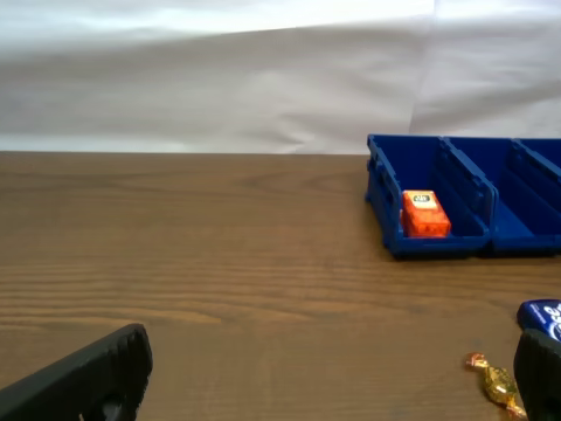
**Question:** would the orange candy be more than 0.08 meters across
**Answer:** no

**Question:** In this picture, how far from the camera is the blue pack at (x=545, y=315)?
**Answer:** 0.312 meters

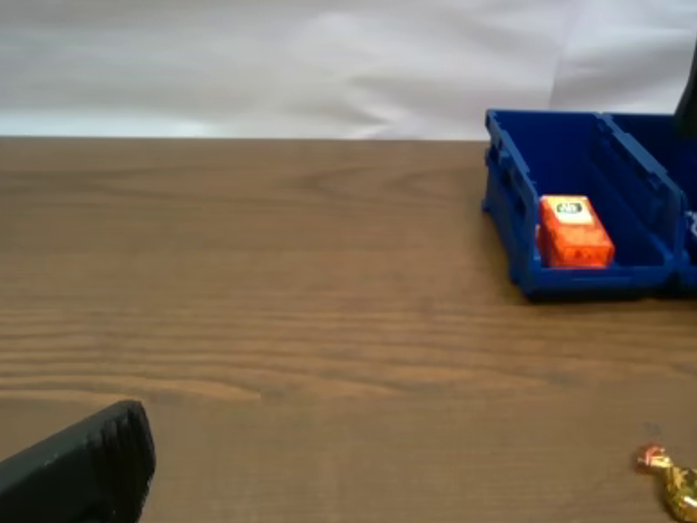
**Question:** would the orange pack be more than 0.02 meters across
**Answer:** yes

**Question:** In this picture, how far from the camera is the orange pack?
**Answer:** 0.389 meters

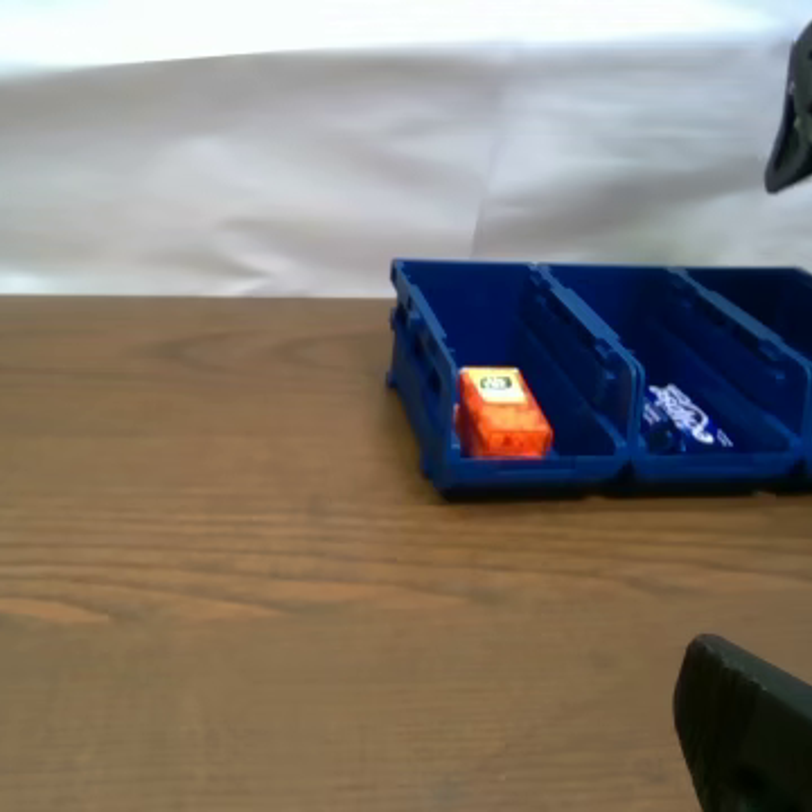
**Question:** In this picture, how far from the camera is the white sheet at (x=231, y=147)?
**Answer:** 0.555 meters

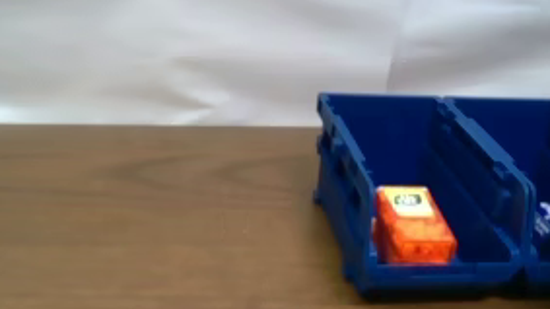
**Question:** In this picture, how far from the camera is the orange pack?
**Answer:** 0.389 meters

